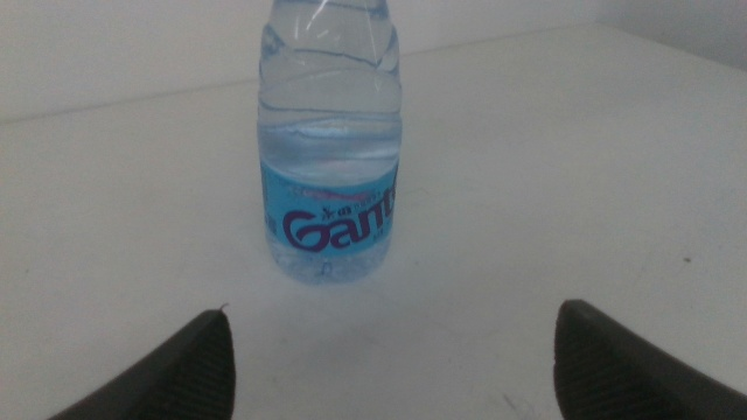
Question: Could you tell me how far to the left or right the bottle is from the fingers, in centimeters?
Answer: left: 1.4

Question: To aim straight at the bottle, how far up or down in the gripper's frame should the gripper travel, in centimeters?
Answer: up: 0.4

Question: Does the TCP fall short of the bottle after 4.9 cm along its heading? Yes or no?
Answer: yes

